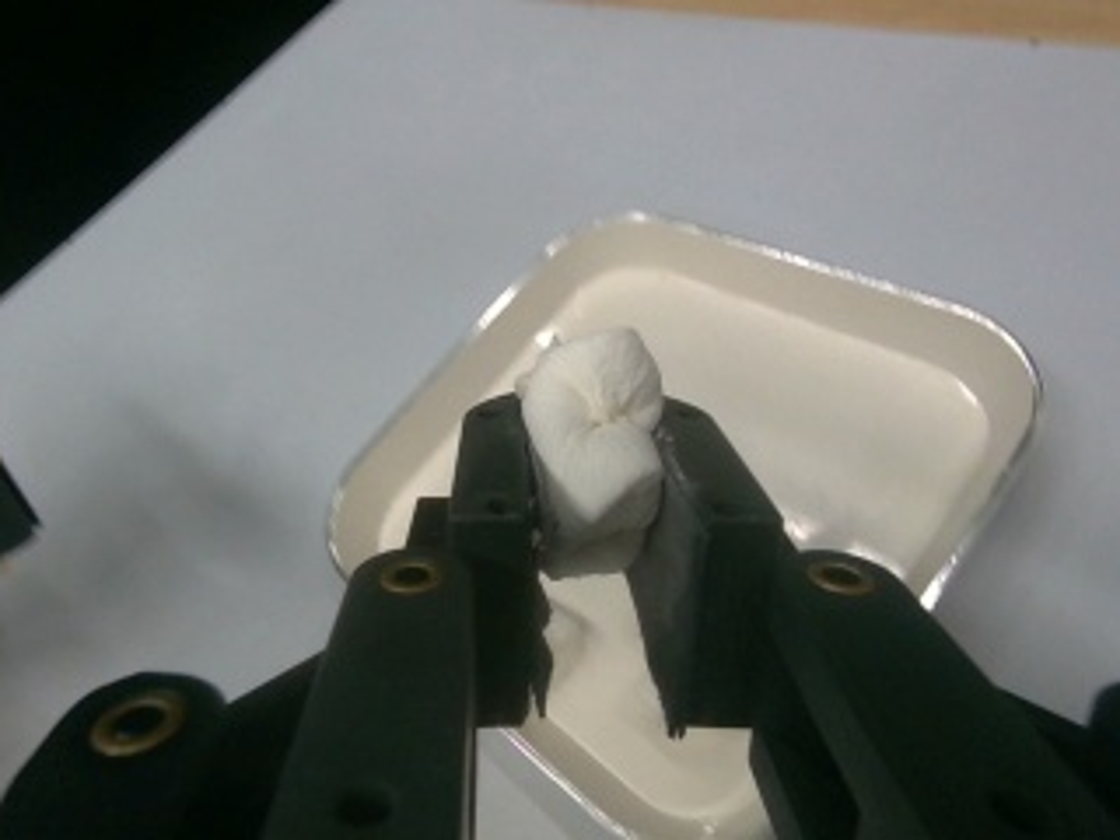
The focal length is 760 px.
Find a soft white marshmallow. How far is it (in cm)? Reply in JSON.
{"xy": [593, 383], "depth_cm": 10.2}
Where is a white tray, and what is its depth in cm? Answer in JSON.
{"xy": [866, 386], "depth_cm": 20.6}
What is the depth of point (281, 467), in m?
0.27
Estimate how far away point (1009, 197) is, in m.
0.23
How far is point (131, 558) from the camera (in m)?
0.27
